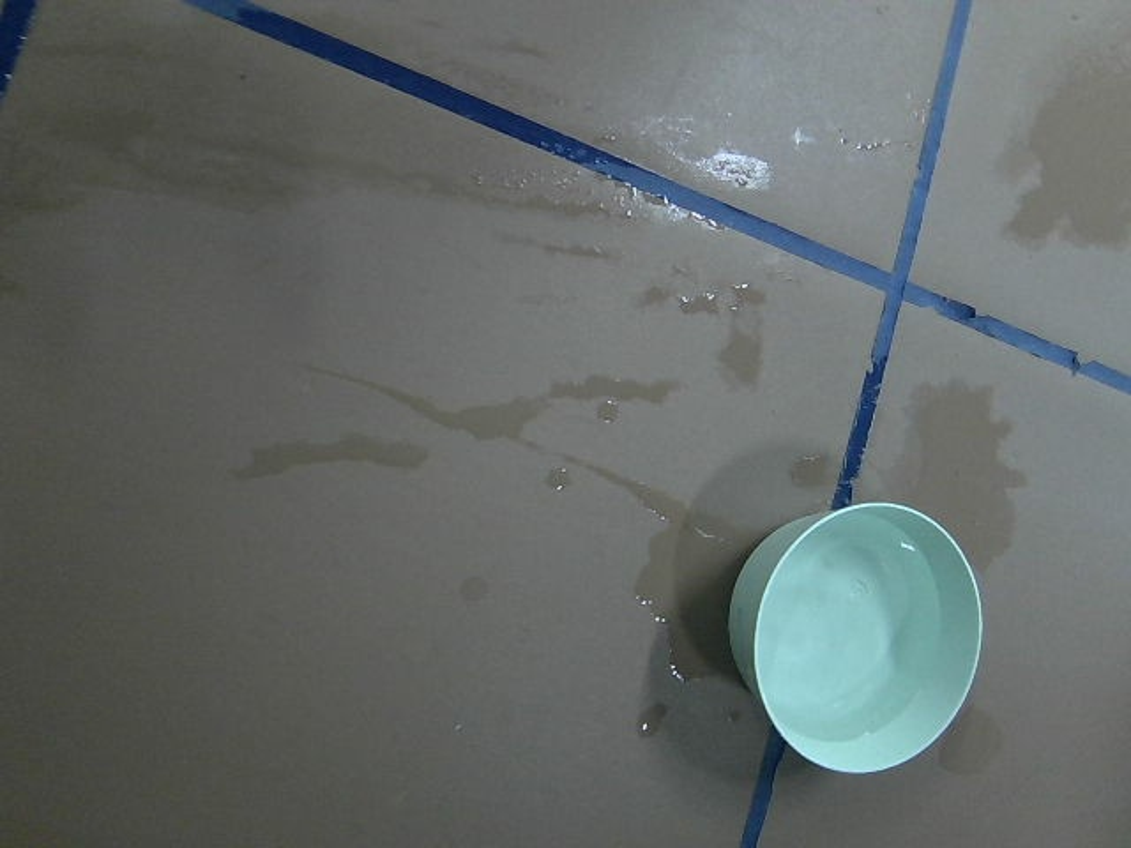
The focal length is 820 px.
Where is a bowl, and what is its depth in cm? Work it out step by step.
Position in the image: (854, 601)
Endpoints: (830, 512), (889, 767)
Size in pixels = sqrt((889 - 830)^2 + (767 - 512)^2) = 262 px
Actual size: about 11.7 cm
Distance from the camera = focal length * actual size / size in pixels = 820 * 11.7 / 262 = 36.6 cm
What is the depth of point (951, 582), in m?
0.387
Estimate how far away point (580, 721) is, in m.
0.369
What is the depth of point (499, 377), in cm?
35.6
